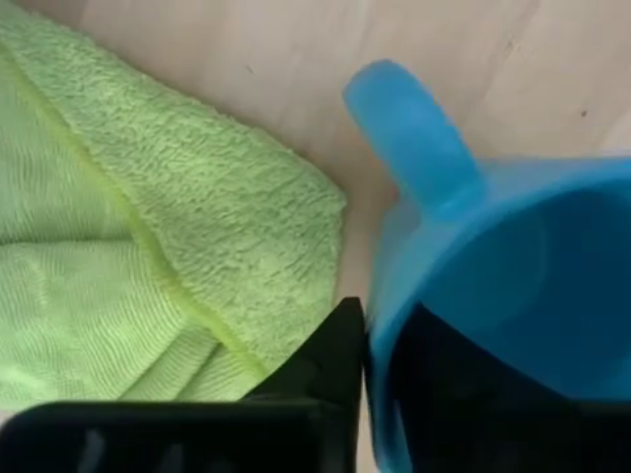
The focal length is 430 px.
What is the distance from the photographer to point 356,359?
0.070m

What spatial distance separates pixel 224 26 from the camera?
0.149 metres

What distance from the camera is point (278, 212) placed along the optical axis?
138 mm

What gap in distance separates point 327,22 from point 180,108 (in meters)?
0.058

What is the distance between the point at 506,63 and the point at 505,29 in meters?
0.011

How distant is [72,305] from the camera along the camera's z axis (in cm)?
15.3

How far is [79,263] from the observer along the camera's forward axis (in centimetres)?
15.1

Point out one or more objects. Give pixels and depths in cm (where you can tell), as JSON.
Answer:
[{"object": "handle", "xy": [414, 132]}, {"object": "green cloth", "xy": [105, 250], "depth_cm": 14.8}]

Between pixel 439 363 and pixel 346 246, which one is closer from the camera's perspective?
pixel 439 363

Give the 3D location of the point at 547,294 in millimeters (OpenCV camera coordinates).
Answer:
(82, 21, 147)

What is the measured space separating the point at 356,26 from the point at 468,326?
0.115 metres

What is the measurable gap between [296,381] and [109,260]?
0.109 meters

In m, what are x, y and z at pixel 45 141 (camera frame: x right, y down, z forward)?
(-0.095, -0.033, 0.152)

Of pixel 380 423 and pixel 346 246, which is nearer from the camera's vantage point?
pixel 380 423

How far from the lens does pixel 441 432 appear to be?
6.2 cm

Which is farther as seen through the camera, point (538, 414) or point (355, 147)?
point (355, 147)

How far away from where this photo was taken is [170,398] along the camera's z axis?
15.9 centimetres

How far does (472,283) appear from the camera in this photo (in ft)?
0.499
